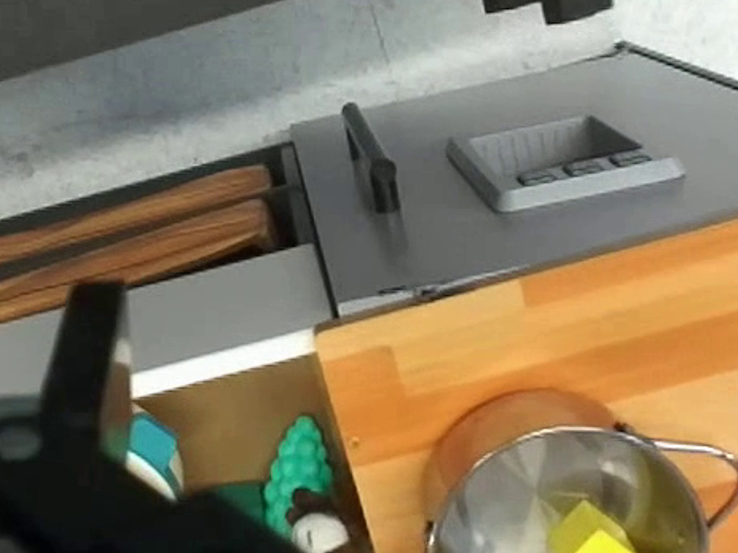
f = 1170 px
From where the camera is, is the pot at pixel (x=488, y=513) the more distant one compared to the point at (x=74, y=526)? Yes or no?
yes

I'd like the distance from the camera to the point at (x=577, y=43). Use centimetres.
114.6 centimetres

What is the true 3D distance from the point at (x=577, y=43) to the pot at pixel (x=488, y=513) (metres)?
0.670 metres

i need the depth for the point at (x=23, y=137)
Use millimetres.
1131 millimetres

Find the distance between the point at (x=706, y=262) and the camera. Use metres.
0.606 metres

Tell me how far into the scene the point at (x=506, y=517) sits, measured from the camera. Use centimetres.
59.0 centimetres

